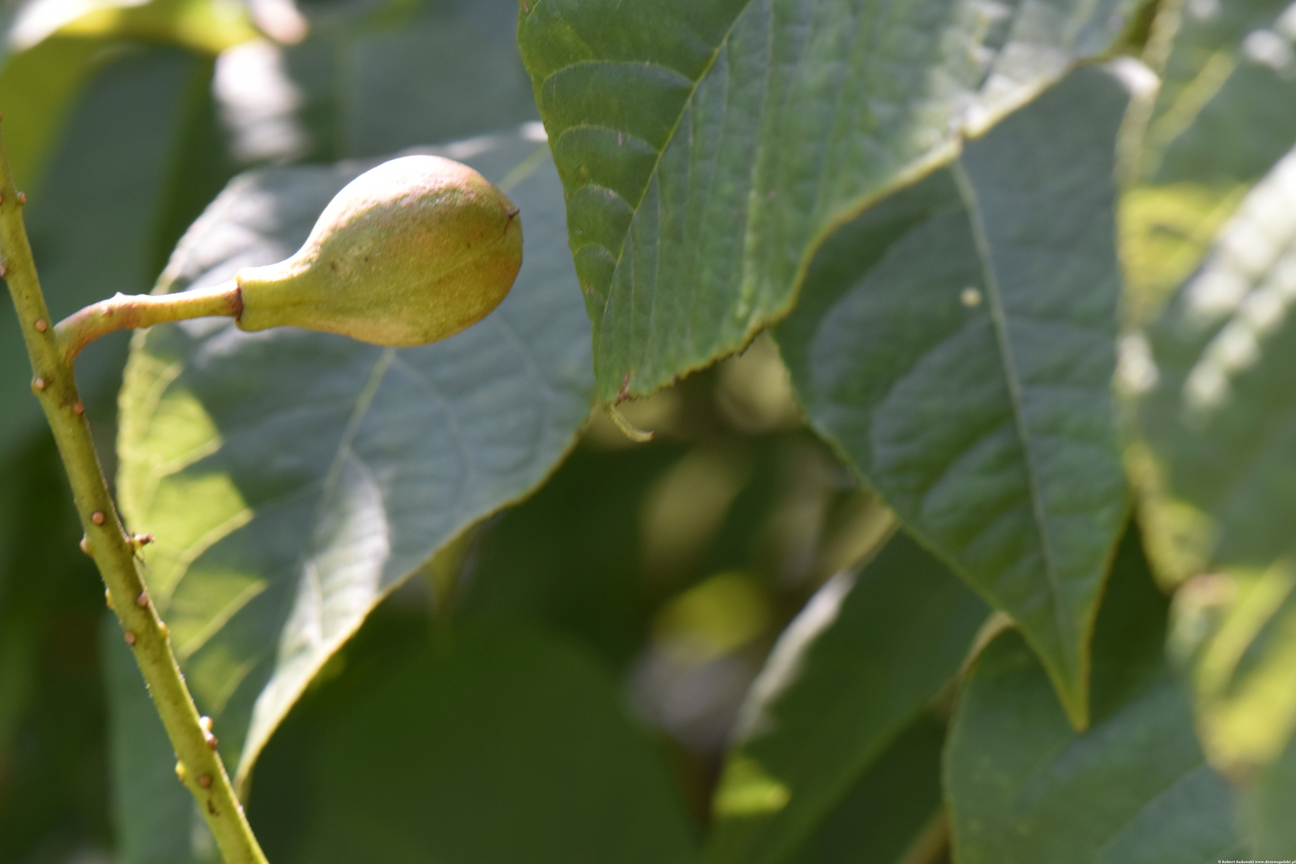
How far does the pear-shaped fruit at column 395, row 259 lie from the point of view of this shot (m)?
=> Approximately 0.301 m.
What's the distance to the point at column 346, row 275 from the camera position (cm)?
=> The depth is 30.4 cm.
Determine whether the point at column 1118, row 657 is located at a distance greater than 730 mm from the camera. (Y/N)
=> N
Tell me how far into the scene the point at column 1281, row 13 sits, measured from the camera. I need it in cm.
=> 26.2 cm from the camera.
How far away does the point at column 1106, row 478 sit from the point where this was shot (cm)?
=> 31.4 cm, roughly.
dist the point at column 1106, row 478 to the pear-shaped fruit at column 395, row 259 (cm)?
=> approx 9.8 cm
